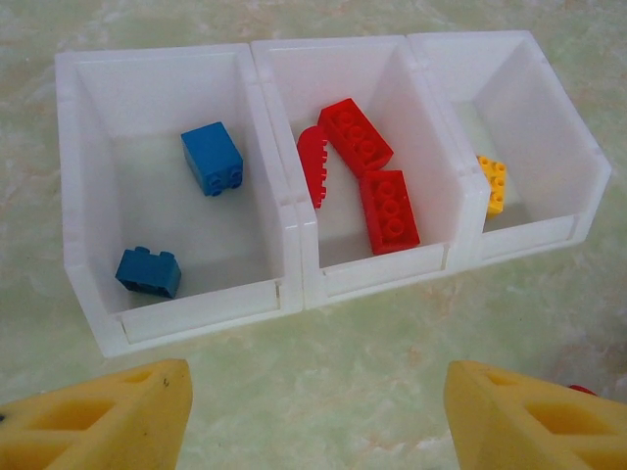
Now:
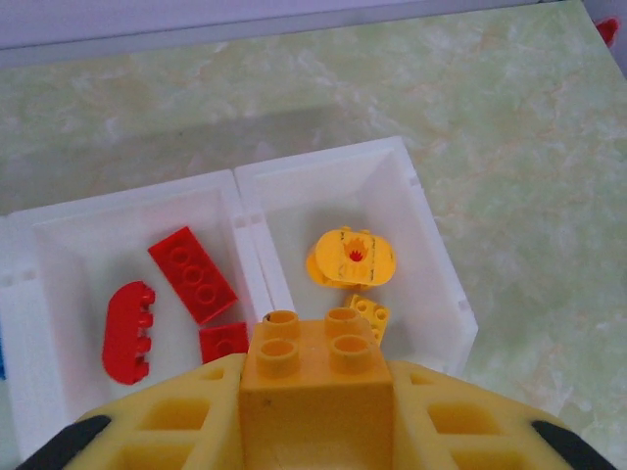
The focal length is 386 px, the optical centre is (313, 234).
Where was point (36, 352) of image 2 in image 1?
[278, 129]
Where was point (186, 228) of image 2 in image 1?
[349, 99]
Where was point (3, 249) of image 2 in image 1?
[248, 62]
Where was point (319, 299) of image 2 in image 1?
hidden
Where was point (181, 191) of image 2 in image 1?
[369, 44]
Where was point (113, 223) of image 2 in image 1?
[311, 70]
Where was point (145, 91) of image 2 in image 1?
[300, 15]
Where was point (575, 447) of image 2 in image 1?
on the gripper
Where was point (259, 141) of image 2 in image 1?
hidden
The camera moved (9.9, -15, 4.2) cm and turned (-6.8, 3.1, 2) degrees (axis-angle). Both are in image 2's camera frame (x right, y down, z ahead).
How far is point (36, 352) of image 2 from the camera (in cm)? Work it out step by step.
Match in image 1: (278, 129)
Lens distortion: small
Without the rotation = (278, 129) rotated by (6.8, -3.1, -2) degrees = (250, 79)
Shift in y = 79 − 352 = -273 px
Pixels from centre = 79 − 234 = -155 px
Depth = (focal length × move down − pixels from centre × move ahead) / shift = (386 × (-15) − (-155) × 4.2) / (-273) = (-5790 − (-651)) / (-273) = -5139 / (-273) = 18.8 cm
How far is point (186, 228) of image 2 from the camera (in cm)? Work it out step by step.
Match in image 1: (349, 99)
Lens distortion: small
Without the rotation = (349, 99) rotated by (6.8, -3.1, -2) degrees = (324, 45)
Shift in y = 45 − 228 = -183 px
Pixels from centre = 45 − 234 = -189 px
Depth = (focal length × move down − pixels from centre × move ahead) / shift = (386 × (-15) − (-189) × 4.2) / (-183) = (-5790 − (-793.8)) / (-183) = -4996.2 / (-183) = 27.3 cm
